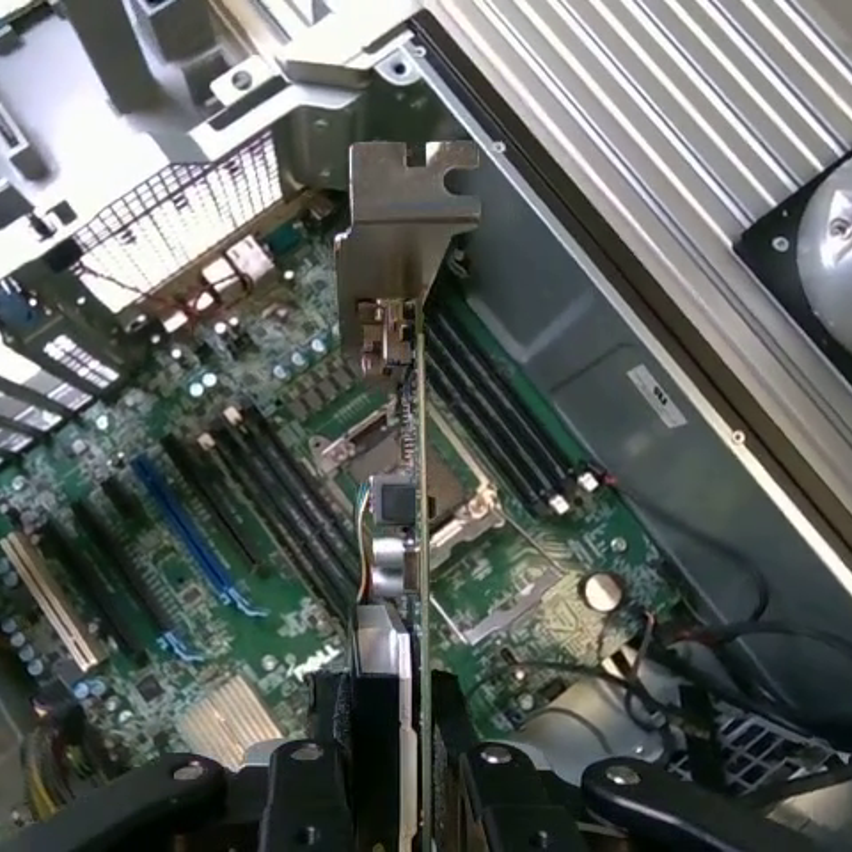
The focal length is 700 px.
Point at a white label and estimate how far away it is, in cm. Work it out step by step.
Pixel: (643, 380)
Endpoints: (634, 367), (679, 426)
Size in pixels = sqrt((679 - 634)^2 + (426 - 367)^2) = 74 px
True size: about 3.1 cm
Depth = focal length * true size / size in pixels = 700 * 3.1 / 74 = 29.3 cm
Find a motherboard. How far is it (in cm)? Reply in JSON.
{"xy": [165, 545], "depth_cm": 39.3}
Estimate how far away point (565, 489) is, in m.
0.379
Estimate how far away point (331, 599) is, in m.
0.385
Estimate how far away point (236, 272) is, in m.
0.388
